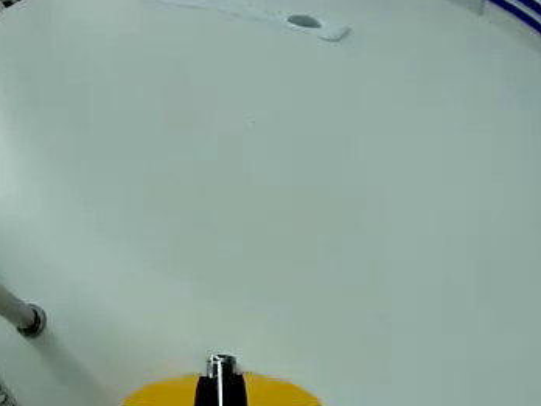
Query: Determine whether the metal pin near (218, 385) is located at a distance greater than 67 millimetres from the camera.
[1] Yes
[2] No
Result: 1
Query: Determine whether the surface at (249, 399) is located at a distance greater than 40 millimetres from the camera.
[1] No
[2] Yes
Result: 2
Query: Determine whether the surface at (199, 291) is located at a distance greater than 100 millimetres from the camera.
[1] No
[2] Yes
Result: 2
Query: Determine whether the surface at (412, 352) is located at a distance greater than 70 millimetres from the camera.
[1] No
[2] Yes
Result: 2
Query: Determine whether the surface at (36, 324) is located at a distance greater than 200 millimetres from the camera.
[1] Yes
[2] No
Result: 2
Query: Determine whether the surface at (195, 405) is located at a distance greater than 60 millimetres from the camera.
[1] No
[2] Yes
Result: 2
